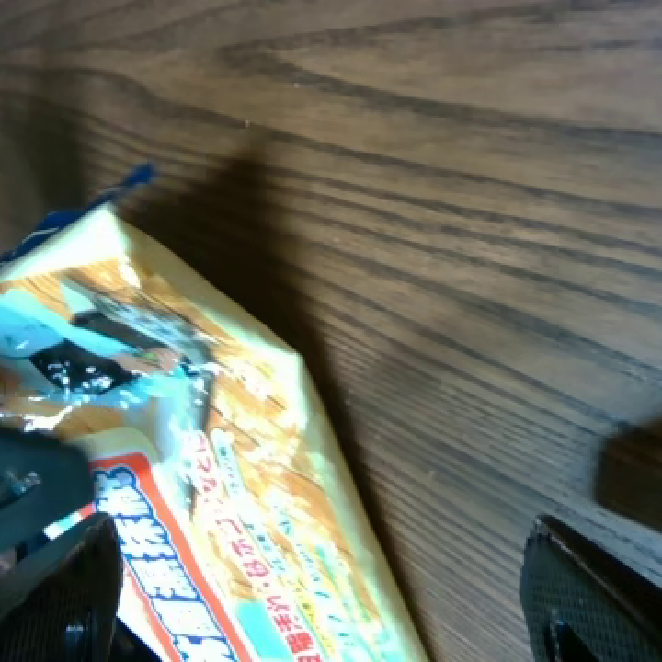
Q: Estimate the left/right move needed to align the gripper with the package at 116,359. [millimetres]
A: Best guess: 49 mm left.
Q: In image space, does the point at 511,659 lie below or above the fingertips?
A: In the picture, the point at 511,659 is below the fingertips.
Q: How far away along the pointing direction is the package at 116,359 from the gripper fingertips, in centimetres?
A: Close to 5.6 cm.
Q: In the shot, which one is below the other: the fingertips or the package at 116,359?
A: The fingertips appear below the package at 116,359 in the shot.
